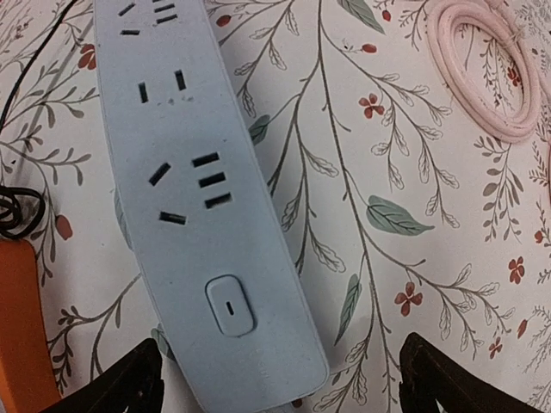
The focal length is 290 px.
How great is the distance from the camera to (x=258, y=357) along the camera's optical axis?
0.079m

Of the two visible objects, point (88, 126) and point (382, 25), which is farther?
point (382, 25)

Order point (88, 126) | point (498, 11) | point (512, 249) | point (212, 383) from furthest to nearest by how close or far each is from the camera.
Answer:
point (498, 11) > point (512, 249) > point (88, 126) > point (212, 383)

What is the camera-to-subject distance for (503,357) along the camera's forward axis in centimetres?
11.9

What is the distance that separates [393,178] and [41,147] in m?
0.158

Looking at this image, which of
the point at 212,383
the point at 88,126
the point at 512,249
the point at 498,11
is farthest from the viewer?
the point at 498,11

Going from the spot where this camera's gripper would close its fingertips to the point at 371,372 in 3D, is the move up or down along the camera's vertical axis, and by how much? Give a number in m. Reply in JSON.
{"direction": "down", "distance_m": 0.021}

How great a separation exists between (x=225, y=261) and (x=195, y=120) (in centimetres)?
4.3

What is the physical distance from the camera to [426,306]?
0.116 m

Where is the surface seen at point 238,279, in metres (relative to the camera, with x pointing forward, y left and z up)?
(0.080, 0.011, -0.021)

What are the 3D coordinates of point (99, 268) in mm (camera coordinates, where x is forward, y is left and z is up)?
(101, 71, -25)

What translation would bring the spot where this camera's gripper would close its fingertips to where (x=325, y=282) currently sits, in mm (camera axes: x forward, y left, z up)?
(18, -18, 22)

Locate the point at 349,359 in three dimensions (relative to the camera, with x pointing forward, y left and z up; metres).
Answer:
(0.109, -0.030, -0.065)

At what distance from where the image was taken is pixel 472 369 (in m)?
0.116

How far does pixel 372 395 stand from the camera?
0.109 meters

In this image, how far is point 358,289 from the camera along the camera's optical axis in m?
0.113

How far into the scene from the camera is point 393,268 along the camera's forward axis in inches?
4.55

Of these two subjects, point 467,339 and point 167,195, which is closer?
point 167,195

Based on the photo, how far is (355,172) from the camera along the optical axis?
0.386 ft

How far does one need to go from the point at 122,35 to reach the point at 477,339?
0.211 m

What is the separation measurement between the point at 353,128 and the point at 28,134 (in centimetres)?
15.0

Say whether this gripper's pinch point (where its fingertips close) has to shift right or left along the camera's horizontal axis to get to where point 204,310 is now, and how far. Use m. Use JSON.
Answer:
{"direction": "left", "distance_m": 0.022}

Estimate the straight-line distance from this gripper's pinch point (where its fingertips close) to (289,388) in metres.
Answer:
0.015

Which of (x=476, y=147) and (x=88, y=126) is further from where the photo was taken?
(x=476, y=147)

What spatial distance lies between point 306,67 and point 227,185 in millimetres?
72

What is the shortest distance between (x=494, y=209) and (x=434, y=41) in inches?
3.79

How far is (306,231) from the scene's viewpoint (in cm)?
11.3
